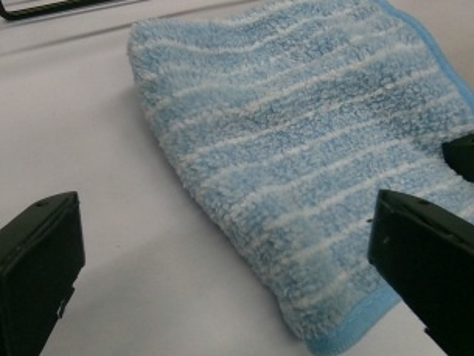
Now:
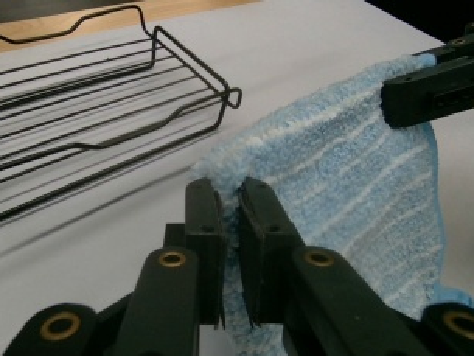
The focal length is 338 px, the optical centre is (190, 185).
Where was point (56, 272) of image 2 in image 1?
[81, 74]
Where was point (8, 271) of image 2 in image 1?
[29, 65]
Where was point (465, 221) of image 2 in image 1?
out of view
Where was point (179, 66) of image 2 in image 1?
out of view
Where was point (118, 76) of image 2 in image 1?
out of view
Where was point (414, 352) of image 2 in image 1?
on the gripper
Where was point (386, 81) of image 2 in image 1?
moved
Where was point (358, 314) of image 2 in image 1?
on the gripper
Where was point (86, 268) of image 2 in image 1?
[114, 75]
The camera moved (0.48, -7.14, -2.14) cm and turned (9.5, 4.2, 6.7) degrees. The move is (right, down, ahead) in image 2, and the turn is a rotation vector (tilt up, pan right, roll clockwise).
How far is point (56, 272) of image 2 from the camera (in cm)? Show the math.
In image 1: (81, 74)
Lens distortion: small
Without the rotation = (81, 74) rotated by (-9.5, -4.2, -6.7) degrees = (49, 146)
Parallax in y = 146 - 272 = -126 px
Pixels from centre = 146 - 185 = -39 px
Depth = (focal length × move down - pixels from centre × move ahead) / parallax = (338 × (-7.14) - (-39) × (-2.14)) / (-126) = (-2413.32 - 83.46) / (-126) = -2496.78 / (-126) = 19.8 cm
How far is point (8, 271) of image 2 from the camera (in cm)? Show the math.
In image 1: (29, 65)
Lens distortion: small
Without the rotation = (29, 65) rotated by (-9.5, -4.2, -6.7) degrees = (-5, 142)
Parallax in y = 142 - 271 = -129 px
Pixels from centre = 142 - 185 = -43 px
Depth = (focal length × move down - pixels from centre × move ahead) / parallax = (338 × (-7.14) - (-43) × (-2.14)) / (-129) = (-2413.32 - 92.02) / (-129) = -2505.34 / (-129) = 19.4 cm
